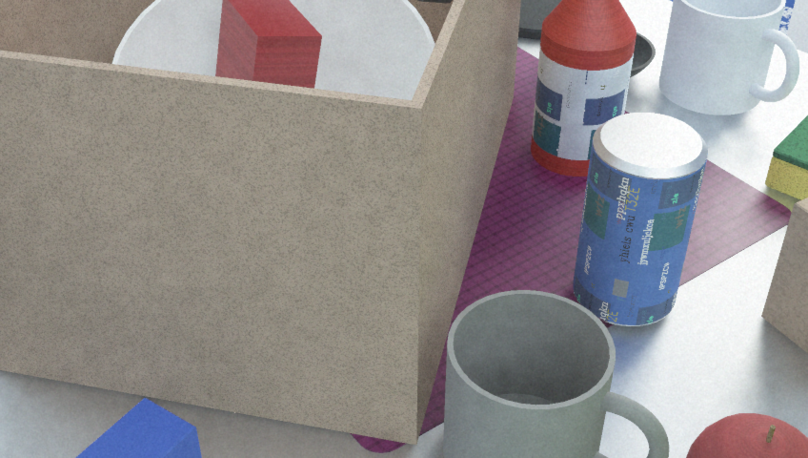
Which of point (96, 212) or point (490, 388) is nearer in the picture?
point (96, 212)

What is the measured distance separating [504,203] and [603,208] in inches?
6.06

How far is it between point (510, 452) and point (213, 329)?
0.562 ft

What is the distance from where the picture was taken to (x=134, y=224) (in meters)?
0.53

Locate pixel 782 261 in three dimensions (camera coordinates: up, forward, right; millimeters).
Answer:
(-20, 635, 230)

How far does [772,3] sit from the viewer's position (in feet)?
2.79

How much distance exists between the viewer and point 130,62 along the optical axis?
0.64m

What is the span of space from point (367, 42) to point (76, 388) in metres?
0.28

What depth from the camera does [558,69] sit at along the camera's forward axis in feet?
2.42

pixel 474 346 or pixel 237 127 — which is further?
pixel 474 346

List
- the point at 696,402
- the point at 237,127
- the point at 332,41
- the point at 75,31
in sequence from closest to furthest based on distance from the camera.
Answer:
1. the point at 237,127
2. the point at 696,402
3. the point at 75,31
4. the point at 332,41

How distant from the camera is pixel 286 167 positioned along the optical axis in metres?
0.48

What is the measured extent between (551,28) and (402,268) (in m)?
0.30

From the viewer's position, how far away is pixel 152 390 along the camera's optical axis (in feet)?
2.00

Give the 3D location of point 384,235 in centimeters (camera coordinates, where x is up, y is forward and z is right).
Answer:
(-0.3, 49.6, -0.9)

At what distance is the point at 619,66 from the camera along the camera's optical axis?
0.73 meters

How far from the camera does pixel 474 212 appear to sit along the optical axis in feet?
2.33
